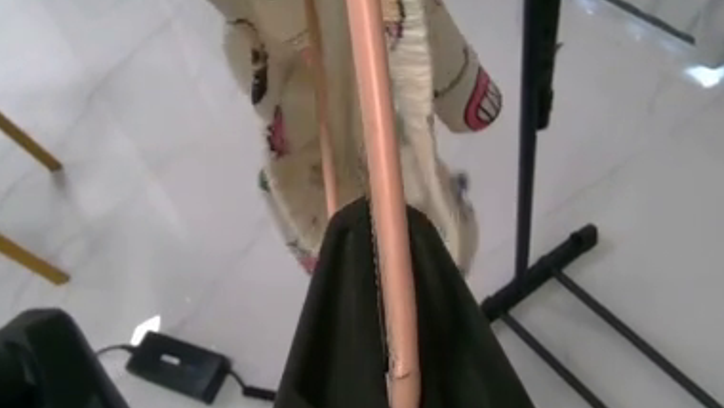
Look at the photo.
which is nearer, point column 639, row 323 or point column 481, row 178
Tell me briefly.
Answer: Going with point column 639, row 323.
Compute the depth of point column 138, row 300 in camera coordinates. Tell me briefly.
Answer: Estimated at 138 cm.
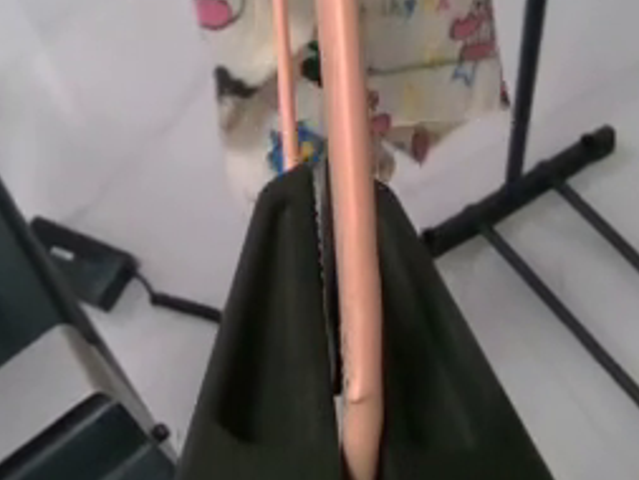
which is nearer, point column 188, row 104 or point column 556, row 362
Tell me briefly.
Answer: Going with point column 556, row 362.
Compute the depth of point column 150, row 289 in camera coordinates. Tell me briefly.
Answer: Estimated at 130 cm.
